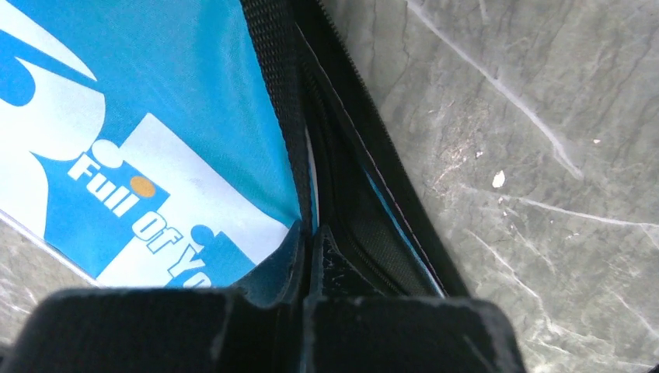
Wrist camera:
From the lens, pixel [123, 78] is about 0.134 metres away.
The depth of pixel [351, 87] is 0.132 metres.
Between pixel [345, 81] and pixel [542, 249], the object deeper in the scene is pixel [542, 249].
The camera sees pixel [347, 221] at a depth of 0.158 metres.
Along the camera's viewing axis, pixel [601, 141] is 0.131 metres out.
